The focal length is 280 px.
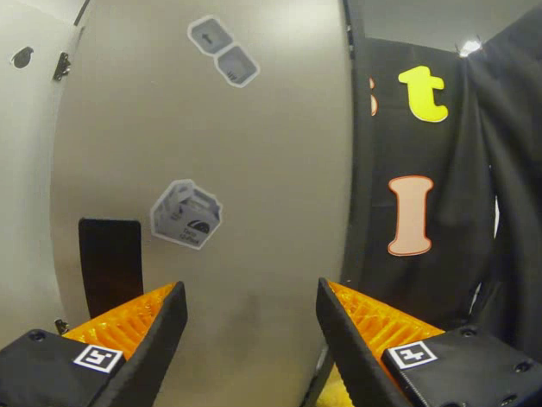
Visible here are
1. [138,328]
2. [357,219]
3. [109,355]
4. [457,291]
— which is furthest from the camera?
[457,291]

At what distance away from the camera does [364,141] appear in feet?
0.847

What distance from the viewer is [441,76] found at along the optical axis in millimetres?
911

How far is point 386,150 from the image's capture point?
0.886 meters

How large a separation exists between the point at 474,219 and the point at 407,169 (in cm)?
35.0

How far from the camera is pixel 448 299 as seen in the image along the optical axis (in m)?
0.829

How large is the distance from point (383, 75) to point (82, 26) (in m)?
1.038

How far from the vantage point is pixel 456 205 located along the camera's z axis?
850 millimetres

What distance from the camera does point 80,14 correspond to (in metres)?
0.334

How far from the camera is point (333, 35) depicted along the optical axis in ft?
0.820

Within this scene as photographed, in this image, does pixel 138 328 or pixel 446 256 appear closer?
pixel 138 328

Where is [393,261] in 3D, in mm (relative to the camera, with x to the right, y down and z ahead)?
(417, 233, 866)

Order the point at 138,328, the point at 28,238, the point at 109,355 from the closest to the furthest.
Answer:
the point at 109,355, the point at 138,328, the point at 28,238

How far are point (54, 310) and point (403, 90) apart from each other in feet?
4.311

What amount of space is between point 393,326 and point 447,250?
0.959 metres

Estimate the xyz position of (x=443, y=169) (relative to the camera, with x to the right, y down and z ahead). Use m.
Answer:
(0.640, -0.118, 0.876)

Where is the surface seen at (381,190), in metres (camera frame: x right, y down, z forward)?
(0.368, -0.040, 0.873)

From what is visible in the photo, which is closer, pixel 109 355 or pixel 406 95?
pixel 109 355

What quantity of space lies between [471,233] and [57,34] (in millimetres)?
1347

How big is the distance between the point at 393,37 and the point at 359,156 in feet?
3.911

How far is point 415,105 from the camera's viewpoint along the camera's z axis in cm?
90.4

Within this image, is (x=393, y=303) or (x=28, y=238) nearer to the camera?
(x=28, y=238)

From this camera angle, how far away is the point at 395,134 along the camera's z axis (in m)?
0.893
